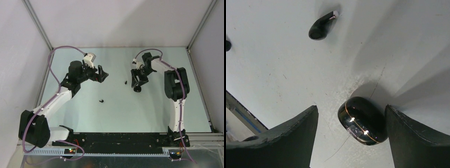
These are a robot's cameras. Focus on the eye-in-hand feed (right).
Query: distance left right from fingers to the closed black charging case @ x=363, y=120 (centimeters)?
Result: 1.1 cm right
